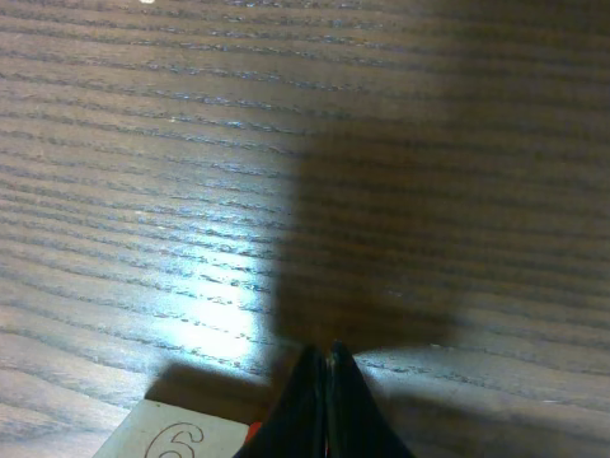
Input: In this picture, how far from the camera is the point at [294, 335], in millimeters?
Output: 104 mm
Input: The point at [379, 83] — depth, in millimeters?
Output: 89 mm
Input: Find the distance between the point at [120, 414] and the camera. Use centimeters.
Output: 11.5 cm
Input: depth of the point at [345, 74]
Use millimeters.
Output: 90 mm
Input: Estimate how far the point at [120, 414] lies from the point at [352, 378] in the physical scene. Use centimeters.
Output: 7.7 cm
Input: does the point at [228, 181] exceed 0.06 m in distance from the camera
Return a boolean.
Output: true
